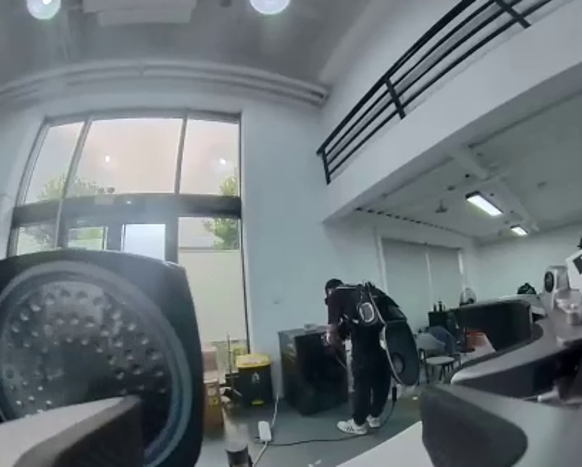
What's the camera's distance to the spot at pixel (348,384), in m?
1.88 metres
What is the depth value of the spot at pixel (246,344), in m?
2.56 metres
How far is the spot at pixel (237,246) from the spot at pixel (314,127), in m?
2.56 metres
